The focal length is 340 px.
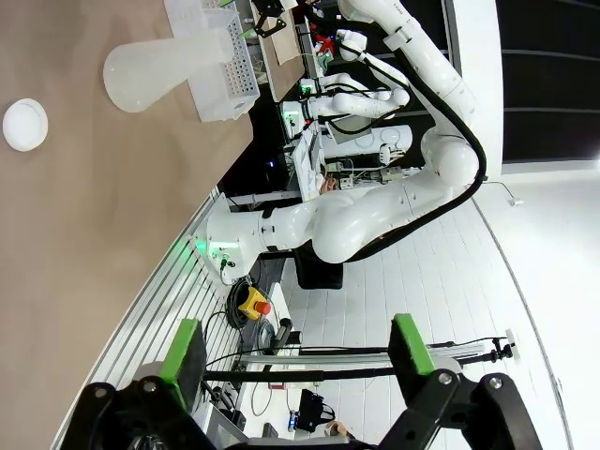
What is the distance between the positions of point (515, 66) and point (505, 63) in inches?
6.37

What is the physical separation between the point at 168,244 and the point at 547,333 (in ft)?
10.432

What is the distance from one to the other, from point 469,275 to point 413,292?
0.641m

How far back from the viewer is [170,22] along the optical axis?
1.698ft

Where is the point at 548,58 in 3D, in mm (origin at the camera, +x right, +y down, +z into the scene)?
(3567, -2467, 3421)

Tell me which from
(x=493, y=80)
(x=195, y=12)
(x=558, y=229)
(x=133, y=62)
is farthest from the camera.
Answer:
(x=493, y=80)

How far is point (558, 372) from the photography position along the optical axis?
2.031 meters

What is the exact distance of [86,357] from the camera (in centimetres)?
30.4

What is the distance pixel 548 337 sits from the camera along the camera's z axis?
7.592 feet

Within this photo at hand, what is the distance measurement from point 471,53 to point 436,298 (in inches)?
125.16

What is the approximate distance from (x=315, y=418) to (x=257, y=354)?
5.197 ft

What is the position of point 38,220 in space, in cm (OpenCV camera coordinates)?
(-25.9, -1.1, 26.7)

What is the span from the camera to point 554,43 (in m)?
3.248

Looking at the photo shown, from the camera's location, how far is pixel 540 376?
2087 mm

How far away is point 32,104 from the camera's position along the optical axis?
0.247 m

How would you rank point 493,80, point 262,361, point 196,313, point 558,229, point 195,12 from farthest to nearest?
point 493,80, point 558,229, point 262,361, point 196,313, point 195,12

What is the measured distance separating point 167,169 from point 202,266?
1.301 ft

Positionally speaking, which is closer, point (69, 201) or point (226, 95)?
point (69, 201)

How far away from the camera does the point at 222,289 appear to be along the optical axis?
3.096 feet

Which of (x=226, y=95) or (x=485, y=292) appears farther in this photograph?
(x=485, y=292)

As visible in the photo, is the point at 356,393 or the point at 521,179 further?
the point at 521,179

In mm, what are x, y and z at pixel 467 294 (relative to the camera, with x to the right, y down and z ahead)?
(1680, 633, 3061)

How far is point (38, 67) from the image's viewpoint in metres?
0.255
